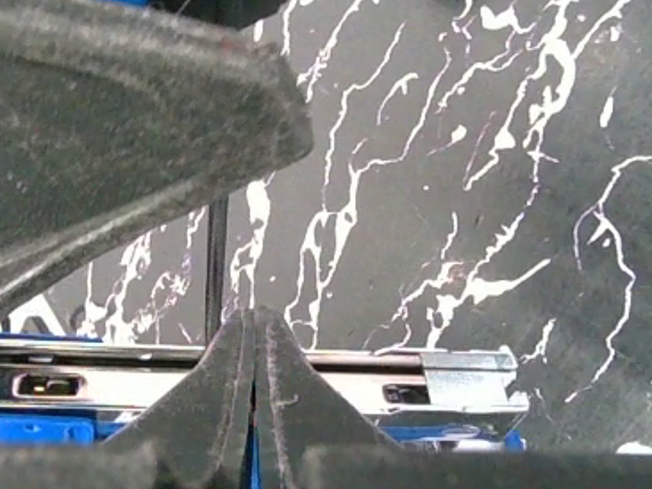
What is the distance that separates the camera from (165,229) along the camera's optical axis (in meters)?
0.429

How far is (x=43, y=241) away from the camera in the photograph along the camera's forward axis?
7.6cm

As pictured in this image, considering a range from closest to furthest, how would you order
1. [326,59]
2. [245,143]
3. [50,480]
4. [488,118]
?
[50,480]
[245,143]
[488,118]
[326,59]

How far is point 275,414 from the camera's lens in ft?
0.293

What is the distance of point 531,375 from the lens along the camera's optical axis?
267mm

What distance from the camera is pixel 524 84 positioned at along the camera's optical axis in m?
0.278

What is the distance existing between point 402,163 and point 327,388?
222 millimetres

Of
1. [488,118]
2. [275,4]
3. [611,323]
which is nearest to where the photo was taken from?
[275,4]

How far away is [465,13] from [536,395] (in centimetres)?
15.7

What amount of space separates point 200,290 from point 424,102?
17.2 cm

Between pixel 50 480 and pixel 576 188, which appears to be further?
pixel 576 188

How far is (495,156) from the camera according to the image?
283 mm

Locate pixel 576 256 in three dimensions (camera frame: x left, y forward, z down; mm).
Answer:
(-89, 260, 4)

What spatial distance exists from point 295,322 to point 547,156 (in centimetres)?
14.5

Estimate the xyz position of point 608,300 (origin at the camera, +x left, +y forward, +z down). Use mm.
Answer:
(-97, 251, 19)

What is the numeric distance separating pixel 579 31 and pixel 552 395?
0.439 feet

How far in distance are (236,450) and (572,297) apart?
8.14 inches

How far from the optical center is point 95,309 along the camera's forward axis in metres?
0.478

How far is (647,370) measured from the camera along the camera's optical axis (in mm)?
241

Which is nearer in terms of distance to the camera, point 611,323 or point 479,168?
point 611,323

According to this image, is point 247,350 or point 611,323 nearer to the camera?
point 247,350

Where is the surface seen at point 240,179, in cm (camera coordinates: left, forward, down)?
(0.9, 7.5, -0.7)

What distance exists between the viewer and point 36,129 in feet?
0.217
